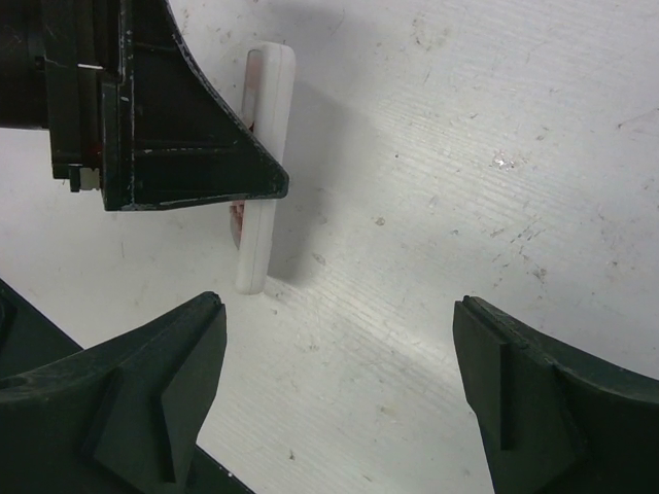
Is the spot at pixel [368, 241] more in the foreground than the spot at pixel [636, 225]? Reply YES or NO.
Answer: NO.
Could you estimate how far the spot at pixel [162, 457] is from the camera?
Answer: 4.0 in.
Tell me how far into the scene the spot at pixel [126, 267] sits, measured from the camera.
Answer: 13.4 in.
